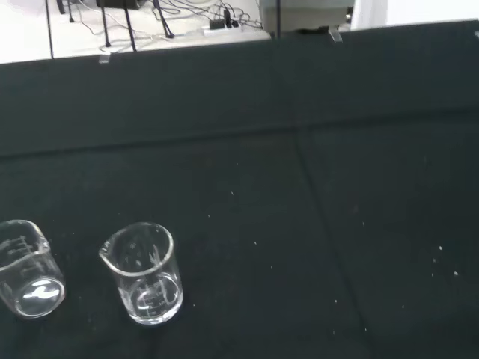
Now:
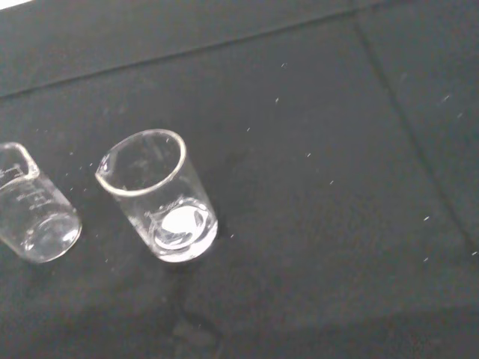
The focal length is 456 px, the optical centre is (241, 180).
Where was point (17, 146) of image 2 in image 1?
[30, 222]
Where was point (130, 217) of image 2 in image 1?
[119, 288]
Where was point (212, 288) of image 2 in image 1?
[178, 347]
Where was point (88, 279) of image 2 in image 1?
[73, 335]
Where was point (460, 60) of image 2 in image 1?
[364, 180]
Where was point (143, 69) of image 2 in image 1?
[117, 151]
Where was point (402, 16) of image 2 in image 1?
[326, 136]
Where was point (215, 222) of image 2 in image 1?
[182, 293]
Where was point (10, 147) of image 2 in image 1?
[23, 223]
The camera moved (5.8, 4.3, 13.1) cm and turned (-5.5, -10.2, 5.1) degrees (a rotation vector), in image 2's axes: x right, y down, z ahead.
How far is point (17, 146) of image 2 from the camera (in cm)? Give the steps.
In image 1: (30, 222)
Lens distortion: small
Without the rotation = (30, 222) rotated by (5.5, 10.2, -5.1) degrees = (125, 191)
Parallax in x = 125 - 17 = 108 px
Pixels from centre = 125 - 241 = -116 px
Depth = (focal length * move right - pixels from centre * move ahead) / parallax = (456 * 5.8 - (-116) * 13.1) / 108 = (2644.8 - (-1519.6)) / 108 = 4164.4 / 108 = 38.6 cm
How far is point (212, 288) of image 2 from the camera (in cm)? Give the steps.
In image 1: (178, 347)
Lens distortion: small
Without the rotation = (178, 347) rotated by (5.5, 10.2, -5.1) degrees = (273, 299)
Parallax in x = 273 - 212 = 61 px
Pixels from centre = 273 - 241 = 32 px
Depth = (focal length * move right - pixels from centre * move ahead) / parallax = (456 * 5.8 - 32 * 13.1) / 61 = (2644.8 - 419.2) / 61 = 2225.6 / 61 = 36.5 cm
